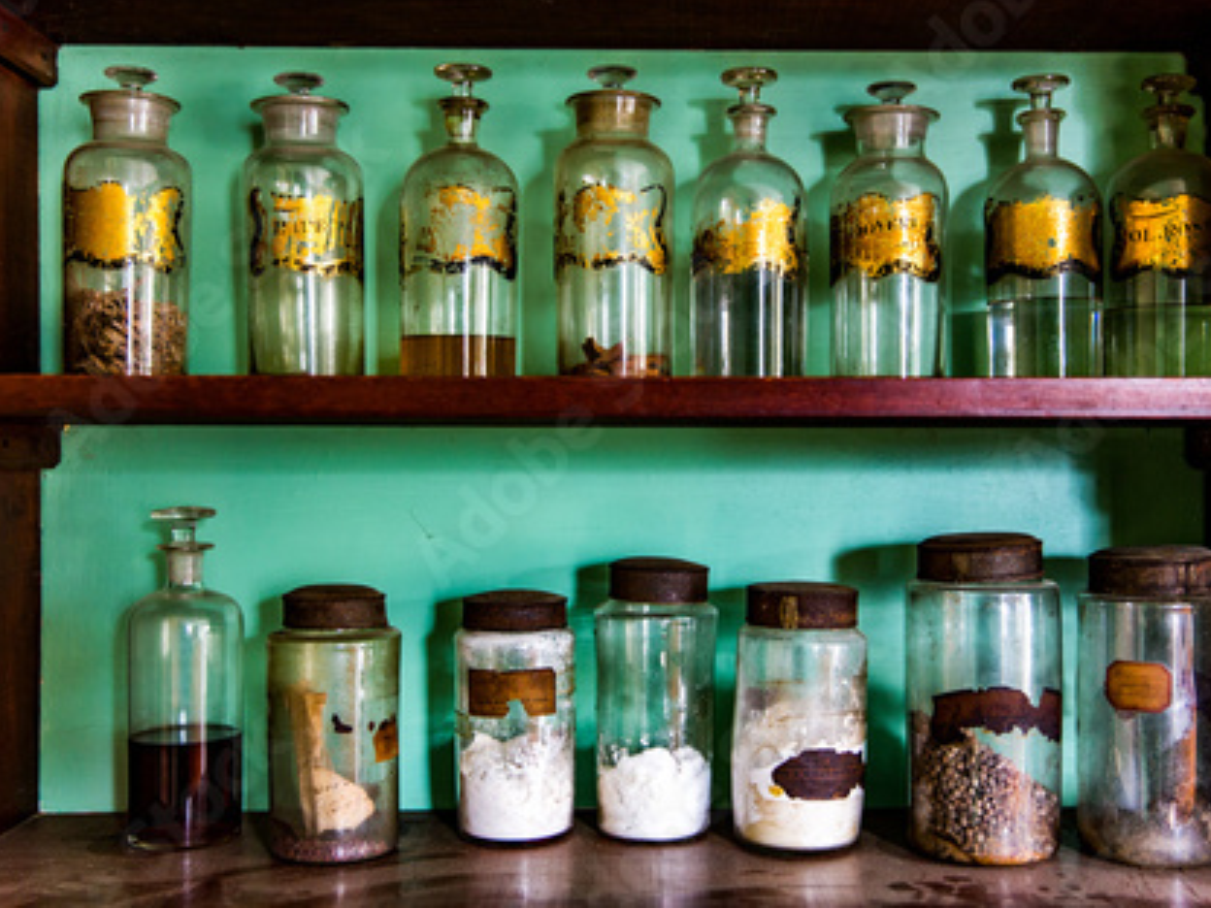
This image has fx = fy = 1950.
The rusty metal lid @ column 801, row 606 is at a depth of 1.3 m.
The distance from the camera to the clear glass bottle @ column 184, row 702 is 1.3 m.
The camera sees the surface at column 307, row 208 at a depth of 1.3 m.
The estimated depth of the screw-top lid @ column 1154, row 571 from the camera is 1.3 m.
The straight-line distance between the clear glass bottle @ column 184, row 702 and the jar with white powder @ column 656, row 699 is 0.3 m.
